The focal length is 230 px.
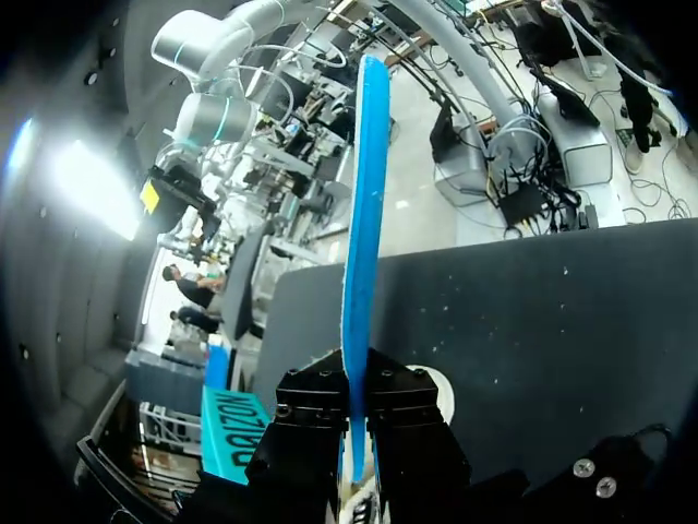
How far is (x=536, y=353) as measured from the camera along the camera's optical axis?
13.4 cm

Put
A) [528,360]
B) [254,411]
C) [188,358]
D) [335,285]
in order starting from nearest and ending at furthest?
1. [528,360]
2. [335,285]
3. [254,411]
4. [188,358]

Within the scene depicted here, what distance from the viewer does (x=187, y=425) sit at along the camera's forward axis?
210.7cm

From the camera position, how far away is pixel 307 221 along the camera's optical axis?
2734 millimetres

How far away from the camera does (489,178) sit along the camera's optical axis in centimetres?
75.7

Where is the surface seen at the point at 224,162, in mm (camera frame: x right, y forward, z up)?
(-971, 1369, 788)

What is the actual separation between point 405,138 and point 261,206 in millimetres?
2819

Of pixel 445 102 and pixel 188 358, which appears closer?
pixel 445 102

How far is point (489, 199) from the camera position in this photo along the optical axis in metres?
0.827

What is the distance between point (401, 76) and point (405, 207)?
7.476 feet

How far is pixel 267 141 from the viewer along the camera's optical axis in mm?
1715

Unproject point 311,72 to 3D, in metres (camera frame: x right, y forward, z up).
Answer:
(-0.823, 3.066, 3.644)

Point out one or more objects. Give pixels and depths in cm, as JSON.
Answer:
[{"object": "insole", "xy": [362, 218], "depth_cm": 7.1}, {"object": "shoe", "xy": [446, 400], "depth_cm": 17.0}]

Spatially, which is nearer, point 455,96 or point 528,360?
point 528,360

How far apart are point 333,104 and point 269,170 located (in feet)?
6.393

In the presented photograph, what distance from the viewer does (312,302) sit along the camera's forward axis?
0.447 metres

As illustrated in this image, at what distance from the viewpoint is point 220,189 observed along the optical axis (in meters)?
1.661

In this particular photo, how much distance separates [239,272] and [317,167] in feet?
3.411
